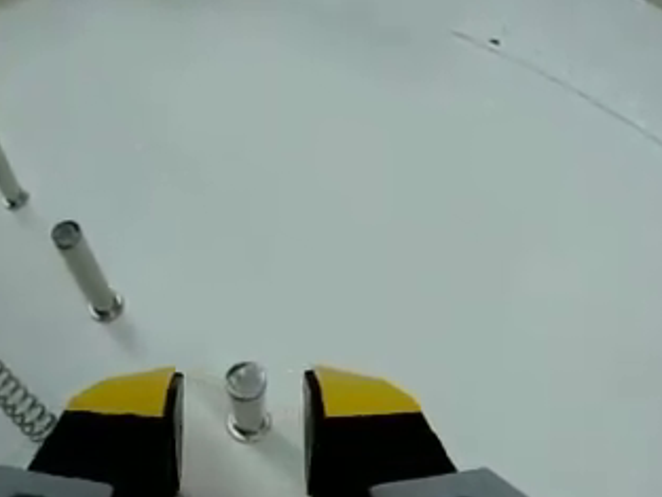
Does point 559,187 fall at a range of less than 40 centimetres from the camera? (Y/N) Y
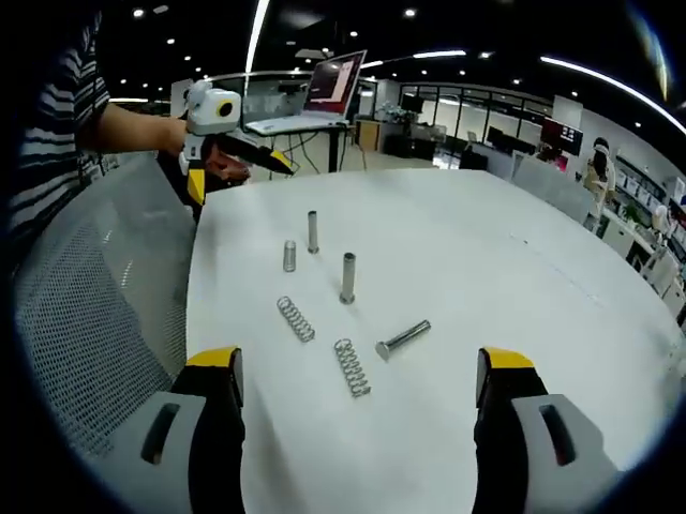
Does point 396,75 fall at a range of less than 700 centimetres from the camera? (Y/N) Y
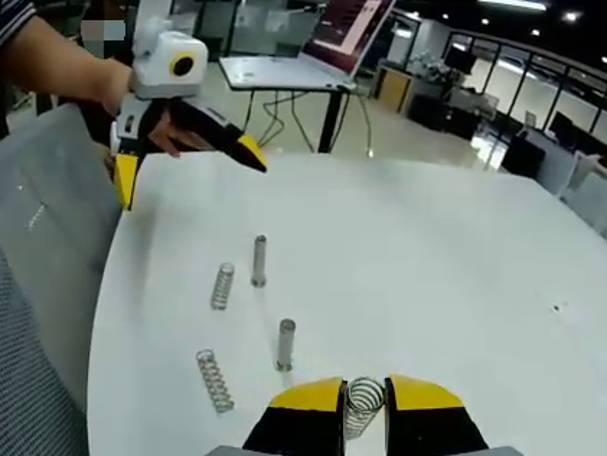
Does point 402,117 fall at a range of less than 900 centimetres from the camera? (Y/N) Y
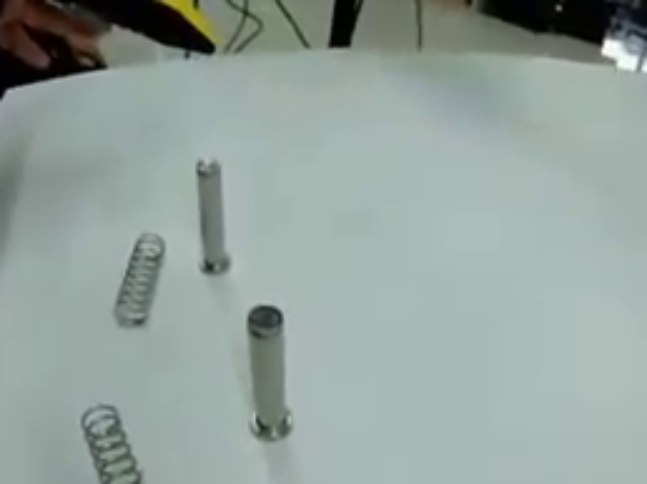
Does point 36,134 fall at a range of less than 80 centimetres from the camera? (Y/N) Y
